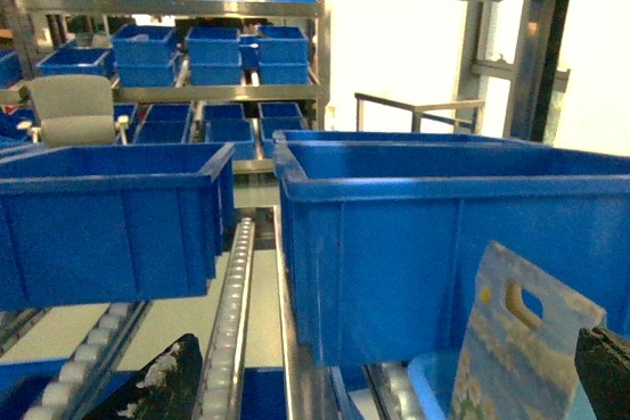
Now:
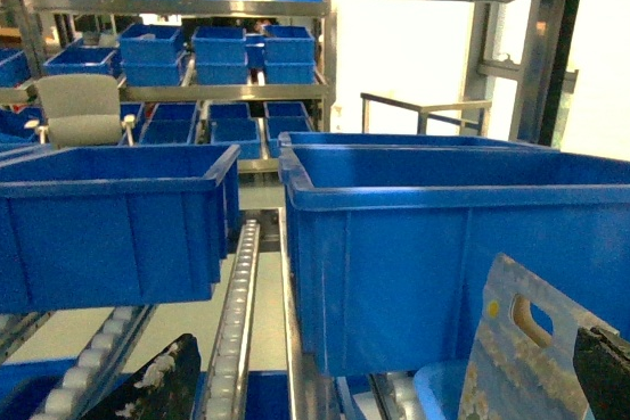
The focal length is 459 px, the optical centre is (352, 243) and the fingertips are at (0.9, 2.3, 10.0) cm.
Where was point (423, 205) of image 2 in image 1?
[416, 196]
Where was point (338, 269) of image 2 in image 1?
[333, 260]
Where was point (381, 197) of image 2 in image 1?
[374, 188]
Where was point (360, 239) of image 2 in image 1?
[354, 230]
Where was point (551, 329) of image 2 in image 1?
[541, 312]
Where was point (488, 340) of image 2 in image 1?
[480, 326]
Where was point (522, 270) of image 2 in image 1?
[513, 256]
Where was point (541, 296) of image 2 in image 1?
[532, 280]
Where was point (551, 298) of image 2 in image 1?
[542, 282]
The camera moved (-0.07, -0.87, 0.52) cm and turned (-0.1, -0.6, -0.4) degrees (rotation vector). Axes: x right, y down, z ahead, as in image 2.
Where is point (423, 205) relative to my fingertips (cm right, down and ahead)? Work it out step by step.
In image 1: (416, 196)
Lens distortion: small
Without the rotation = (416, 196) rotated by (0.1, 0.6, 0.4) degrees = (421, 196)
Shift in y = 196 - 205 = -9 px, too small to triangulate
Depth ~ 35.4 cm
Right of the camera = (x - centre x) * depth / focal length = (423 - 352) * 35.4 / 459 = 5.5 cm
Down from the camera = (y - centre y) * depth / focal length = (205 - 243) * 35.4 / 459 = -2.9 cm
From the fingertips = (right, down, depth) - fingertips = (5.5, -2.9, 35.4) - (0.9, 2.3, 10.0) = (4.6, -5.2, 25.4) cm
If I closed now, would that point be between the fingertips? no
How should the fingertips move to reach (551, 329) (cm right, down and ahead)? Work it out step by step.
In image 1: (541, 312)
Lens distortion: small, but there's too little parallax to triangulate reliably
Depth ~ 28.6 cm
Right of the camera ~ 12.5 cm
Down from the camera ~ 5.5 cm
From the fingertips = (right, down, depth) - fingertips = (12.5, 5.5, 28.6) - (0.9, 2.3, 10.0) = (11.6, 3.2, 18.6) cm
If I closed now, would that point be between the fingertips? no
